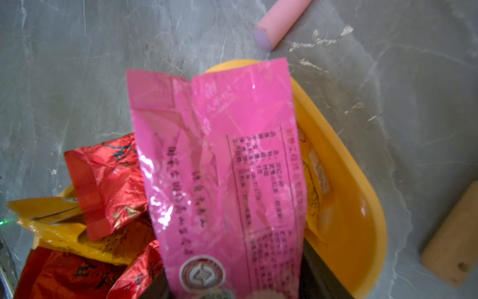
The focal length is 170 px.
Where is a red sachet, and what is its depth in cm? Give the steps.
Pixel: (103, 167)
Endpoints: (98, 144), (121, 226)
Span in pixels = √((121 − 98)² + (226 − 144)²) = 85 px
True span ≈ 4.9 cm
Distance from the camera = focal length × true span / span in pixels = 170 × 4.9 / 85 = 9.8 cm
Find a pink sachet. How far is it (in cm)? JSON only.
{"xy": [214, 126], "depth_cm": 5.7}
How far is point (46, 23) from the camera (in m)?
0.230
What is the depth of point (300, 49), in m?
0.172
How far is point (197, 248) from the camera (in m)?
0.055
